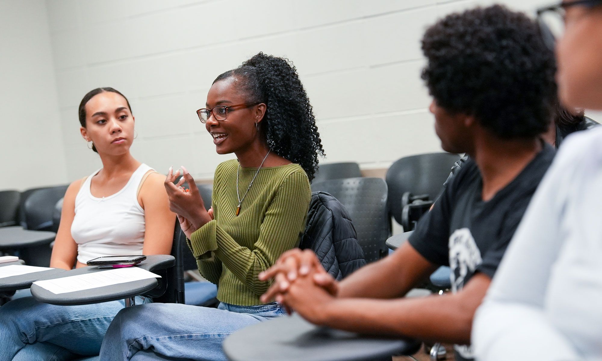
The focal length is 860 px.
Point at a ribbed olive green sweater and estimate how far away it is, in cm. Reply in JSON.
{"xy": [251, 228], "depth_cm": 220.6}
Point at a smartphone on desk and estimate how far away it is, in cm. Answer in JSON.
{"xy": [116, 261], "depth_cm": 219.6}
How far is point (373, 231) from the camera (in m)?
2.78
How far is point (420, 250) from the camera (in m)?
1.66
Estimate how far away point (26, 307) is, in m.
2.30
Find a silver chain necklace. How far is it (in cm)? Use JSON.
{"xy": [249, 184], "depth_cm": 228.0}
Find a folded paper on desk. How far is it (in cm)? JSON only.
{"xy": [95, 279], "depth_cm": 203.6}
